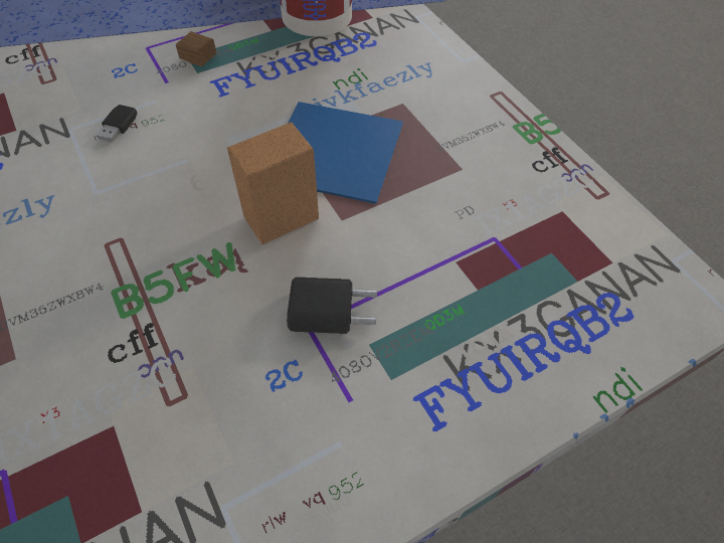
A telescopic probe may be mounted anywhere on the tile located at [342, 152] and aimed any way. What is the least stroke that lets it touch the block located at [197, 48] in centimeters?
9.5 centimetres

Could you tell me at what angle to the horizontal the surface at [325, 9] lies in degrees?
90 degrees

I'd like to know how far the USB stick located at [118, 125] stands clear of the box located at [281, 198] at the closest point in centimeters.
12.7 centimetres

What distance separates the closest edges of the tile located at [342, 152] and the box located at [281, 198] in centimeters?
0.5 centimetres

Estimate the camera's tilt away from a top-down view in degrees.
34 degrees

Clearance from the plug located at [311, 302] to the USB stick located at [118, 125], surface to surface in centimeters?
19.3 centimetres

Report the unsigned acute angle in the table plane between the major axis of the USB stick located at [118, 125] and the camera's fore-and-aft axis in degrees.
16 degrees

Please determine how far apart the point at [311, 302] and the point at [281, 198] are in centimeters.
6.9 centimetres

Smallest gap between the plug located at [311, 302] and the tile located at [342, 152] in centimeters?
7.3 centimetres

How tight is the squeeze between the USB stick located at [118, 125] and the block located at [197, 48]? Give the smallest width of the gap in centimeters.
7.1 centimetres

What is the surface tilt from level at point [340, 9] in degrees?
89 degrees

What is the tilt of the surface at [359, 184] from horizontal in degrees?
0 degrees

